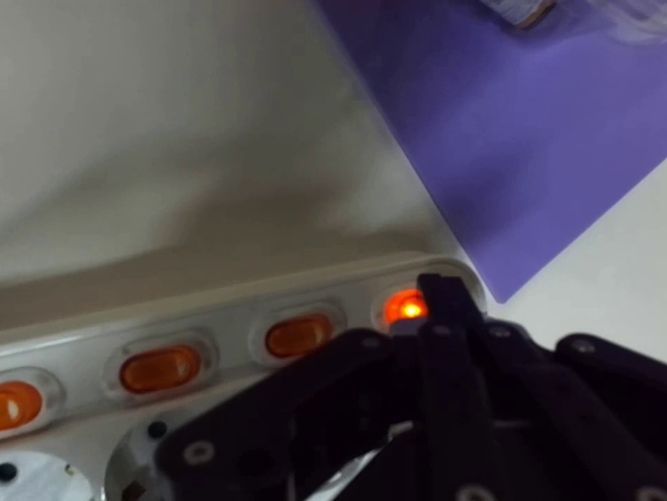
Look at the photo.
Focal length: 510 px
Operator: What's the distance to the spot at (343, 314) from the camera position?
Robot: Close to 16.5 centimetres.
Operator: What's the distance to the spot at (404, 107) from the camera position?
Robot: Close to 20.5 centimetres.
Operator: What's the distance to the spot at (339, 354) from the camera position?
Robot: Close to 11.5 centimetres.
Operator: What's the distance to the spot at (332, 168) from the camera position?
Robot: Close to 19.7 centimetres.
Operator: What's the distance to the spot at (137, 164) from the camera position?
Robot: Close to 17.5 centimetres.
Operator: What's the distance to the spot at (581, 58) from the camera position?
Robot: Close to 23.0 centimetres.
